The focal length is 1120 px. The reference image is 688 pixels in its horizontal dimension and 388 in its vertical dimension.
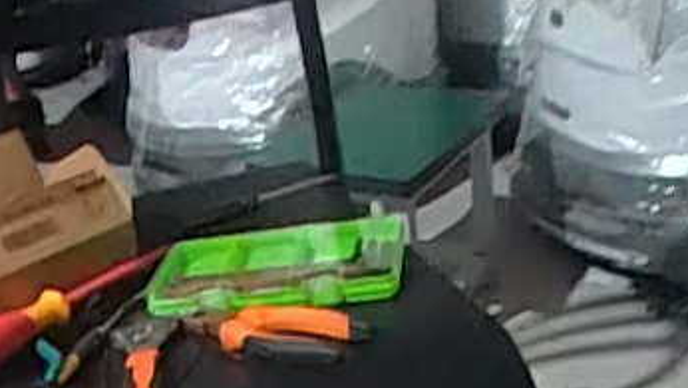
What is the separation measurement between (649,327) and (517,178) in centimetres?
36.5

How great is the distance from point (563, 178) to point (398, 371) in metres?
1.04

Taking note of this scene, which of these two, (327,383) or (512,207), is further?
(512,207)

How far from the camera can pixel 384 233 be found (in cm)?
86.1

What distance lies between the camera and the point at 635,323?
168.6cm

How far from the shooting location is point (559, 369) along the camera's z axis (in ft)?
5.20

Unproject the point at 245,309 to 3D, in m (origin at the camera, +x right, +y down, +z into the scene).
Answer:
(-0.068, 0.080, 0.775)

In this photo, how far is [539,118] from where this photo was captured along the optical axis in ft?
5.96

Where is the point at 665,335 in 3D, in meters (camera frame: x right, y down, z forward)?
(0.465, 0.205, 1.648)

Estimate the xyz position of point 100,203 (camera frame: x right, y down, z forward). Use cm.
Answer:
(-19.5, 0.8, 89.0)

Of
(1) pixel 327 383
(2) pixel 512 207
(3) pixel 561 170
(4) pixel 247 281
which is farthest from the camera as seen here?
(2) pixel 512 207

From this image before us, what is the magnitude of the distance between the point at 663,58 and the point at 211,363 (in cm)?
104.8

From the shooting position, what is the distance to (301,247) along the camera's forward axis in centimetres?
92.0

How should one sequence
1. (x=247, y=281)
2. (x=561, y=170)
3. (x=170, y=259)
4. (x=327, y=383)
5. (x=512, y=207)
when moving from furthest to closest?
(x=512, y=207) → (x=561, y=170) → (x=170, y=259) → (x=247, y=281) → (x=327, y=383)

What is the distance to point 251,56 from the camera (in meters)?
2.04

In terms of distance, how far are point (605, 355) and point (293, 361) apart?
3.212 ft

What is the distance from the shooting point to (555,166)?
1.69m

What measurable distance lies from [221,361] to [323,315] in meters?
0.08

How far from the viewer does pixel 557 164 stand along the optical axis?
1682 millimetres

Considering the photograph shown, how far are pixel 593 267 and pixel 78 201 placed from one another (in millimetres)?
1076

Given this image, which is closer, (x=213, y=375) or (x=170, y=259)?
(x=213, y=375)

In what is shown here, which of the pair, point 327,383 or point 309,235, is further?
point 309,235

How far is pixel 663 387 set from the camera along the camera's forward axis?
1.50 meters
